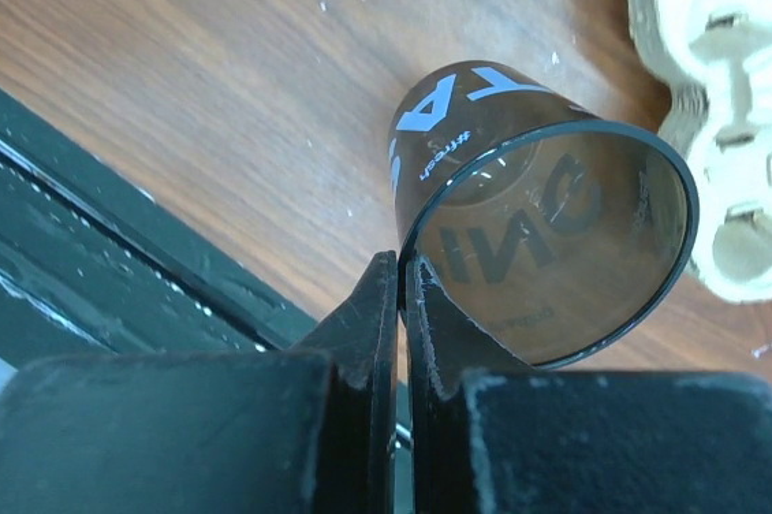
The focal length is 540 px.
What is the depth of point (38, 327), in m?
0.34
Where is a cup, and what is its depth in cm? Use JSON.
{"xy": [549, 212], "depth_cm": 18.8}
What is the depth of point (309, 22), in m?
0.31
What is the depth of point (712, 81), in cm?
25.0
